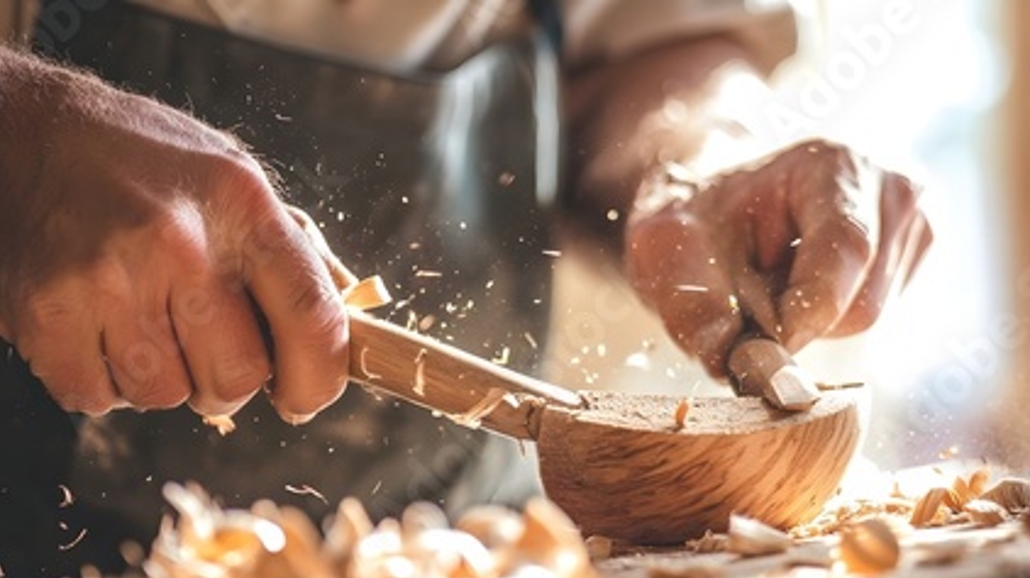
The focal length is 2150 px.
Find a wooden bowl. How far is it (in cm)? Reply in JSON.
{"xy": [694, 462], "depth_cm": 67.9}
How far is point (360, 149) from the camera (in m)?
0.91
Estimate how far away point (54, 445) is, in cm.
85.0
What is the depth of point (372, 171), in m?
0.91
